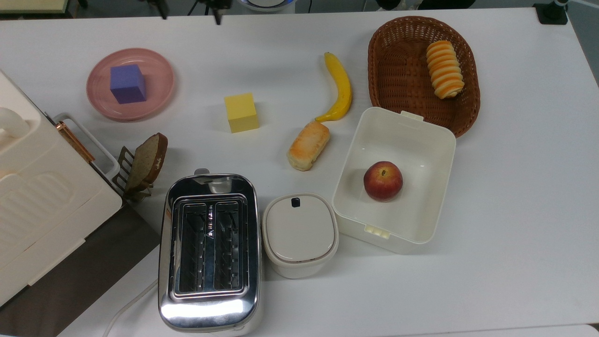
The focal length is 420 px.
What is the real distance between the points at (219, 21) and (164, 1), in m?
0.09
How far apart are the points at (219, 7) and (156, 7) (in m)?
0.11
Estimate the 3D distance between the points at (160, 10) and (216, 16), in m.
0.09
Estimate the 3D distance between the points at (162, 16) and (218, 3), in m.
0.11
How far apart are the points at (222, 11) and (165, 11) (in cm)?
9.9
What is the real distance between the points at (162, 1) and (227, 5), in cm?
11.7
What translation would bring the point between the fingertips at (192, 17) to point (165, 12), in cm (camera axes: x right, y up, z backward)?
-4.2, 0.5, 0.7
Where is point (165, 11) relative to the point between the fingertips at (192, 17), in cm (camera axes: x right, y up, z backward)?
-4.2, 0.6, 0.7
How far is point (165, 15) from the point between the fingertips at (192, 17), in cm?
4.3
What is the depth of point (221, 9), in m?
0.68
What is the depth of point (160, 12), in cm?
68.3
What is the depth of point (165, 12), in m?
0.69
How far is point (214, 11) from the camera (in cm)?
66.3
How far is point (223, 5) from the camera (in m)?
0.65
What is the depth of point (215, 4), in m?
0.65
